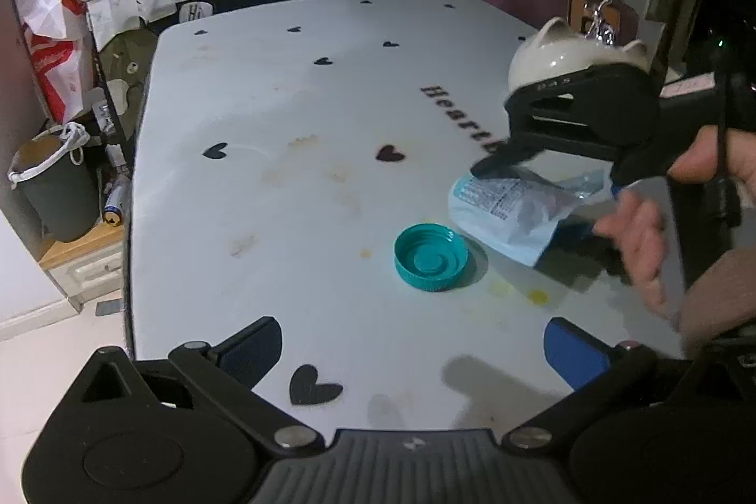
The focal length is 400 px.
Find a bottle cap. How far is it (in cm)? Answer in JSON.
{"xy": [431, 256], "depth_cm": 27.3}
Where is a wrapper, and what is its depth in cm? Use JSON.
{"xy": [513, 207], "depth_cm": 24.4}
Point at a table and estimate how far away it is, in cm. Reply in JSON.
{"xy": [307, 138], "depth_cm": 37.0}
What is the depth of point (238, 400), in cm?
7.0
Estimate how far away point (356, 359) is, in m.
0.225
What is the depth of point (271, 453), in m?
0.056
